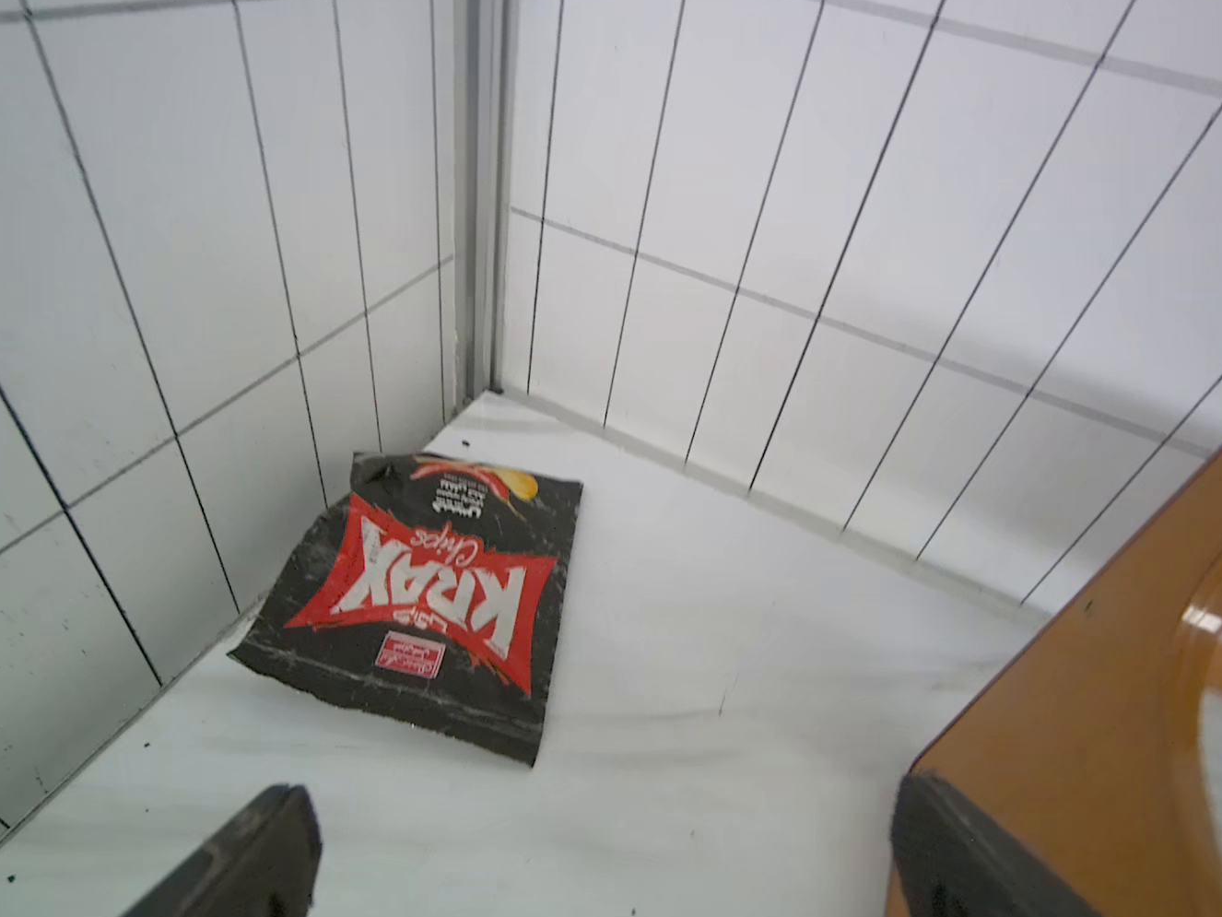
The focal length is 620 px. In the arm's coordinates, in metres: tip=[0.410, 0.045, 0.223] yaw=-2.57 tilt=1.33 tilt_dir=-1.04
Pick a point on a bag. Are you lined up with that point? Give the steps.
Bag: at (428, 597)
Spot straight below the gripper: below the image
Error right in the image ≈ -0.053 m
Error up in the image ≈ 0.171 m
Image right, in the arm's axes = (cos(yaw), sin(yaw)) = (cos(-2.57), sin(-2.57)) = (-0.841, -0.541)
Image up, in the arm's axes = (-sin(yaw), cos(yaw)) = (0.541, -0.841)
Move = error right * image right + error up * image up = -0.053 * (-0.841, -0.541) + 0.171 * (0.541, -0.841) = (0.137, -0.115) m
Goal = tip + move = (0.410, 0.045) + (0.137, -0.115) = (0.547, -0.070) m
Distance to move = sqrt(0.137^2 + (-0.115)^2) = 0.179 m
Lined up (within 0.02 m)? 0.179 >= 0.02, so no
